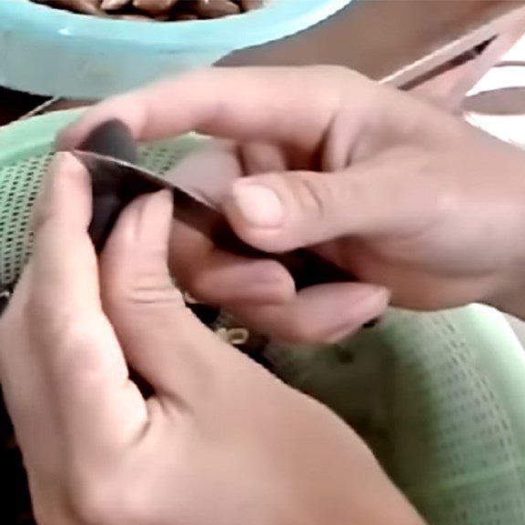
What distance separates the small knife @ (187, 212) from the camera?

Roughly 54.0 centimetres.

